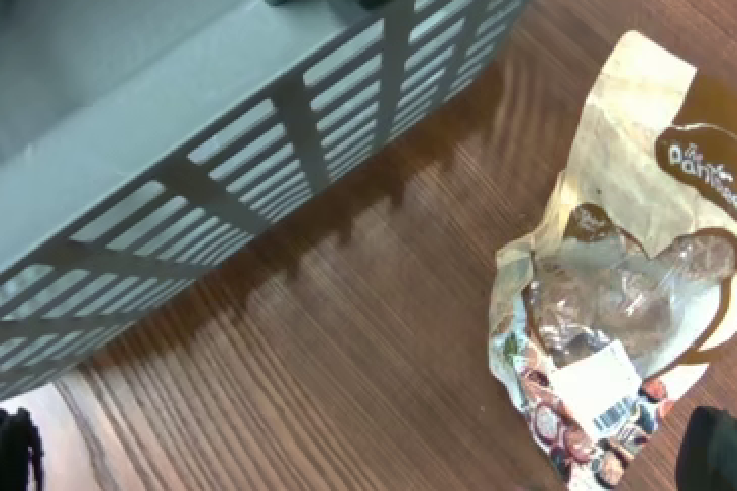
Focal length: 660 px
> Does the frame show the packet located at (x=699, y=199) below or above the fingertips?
Above
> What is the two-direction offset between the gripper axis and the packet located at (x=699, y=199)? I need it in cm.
Right: 17.9 centimeters and down: 6.8 centimeters
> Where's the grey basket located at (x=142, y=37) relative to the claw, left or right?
Left
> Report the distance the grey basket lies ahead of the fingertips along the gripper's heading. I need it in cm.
Approx. 31.4 centimeters
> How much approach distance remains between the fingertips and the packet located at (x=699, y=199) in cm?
Approx. 23.3 centimeters
